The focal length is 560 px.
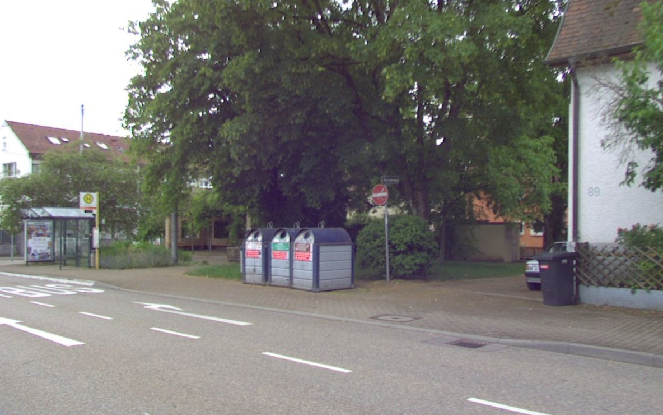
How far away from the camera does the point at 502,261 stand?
36.3 meters

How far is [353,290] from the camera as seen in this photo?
15541 mm

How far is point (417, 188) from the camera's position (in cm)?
1928

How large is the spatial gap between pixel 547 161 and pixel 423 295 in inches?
570

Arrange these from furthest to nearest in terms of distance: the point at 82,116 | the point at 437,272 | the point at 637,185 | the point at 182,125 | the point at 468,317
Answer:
the point at 82,116 > the point at 182,125 > the point at 437,272 > the point at 637,185 > the point at 468,317

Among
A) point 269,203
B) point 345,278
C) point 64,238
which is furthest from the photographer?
point 64,238

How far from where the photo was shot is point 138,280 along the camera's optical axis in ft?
69.2

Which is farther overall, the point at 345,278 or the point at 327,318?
the point at 345,278

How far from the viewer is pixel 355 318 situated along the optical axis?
430 inches

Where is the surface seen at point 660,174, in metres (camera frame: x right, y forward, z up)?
(6.47, 11.36, 0.63)

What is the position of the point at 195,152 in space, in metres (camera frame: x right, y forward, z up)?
(-5.21, 21.24, 2.03)

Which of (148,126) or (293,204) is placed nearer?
(148,126)

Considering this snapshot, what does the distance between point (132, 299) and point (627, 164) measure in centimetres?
1291

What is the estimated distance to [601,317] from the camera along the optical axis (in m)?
10.0

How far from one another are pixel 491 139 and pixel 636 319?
13.2m

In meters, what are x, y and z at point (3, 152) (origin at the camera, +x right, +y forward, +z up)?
(-33.92, 56.34, 5.50)

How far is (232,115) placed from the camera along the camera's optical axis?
19865 millimetres

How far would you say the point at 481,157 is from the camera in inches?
868

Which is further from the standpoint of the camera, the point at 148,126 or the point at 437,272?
the point at 148,126

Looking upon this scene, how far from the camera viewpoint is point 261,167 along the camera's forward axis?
21100 mm

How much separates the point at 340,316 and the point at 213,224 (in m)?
35.7

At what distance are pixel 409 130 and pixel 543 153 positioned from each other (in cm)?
1183

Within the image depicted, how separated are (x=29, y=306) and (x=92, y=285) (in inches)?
194
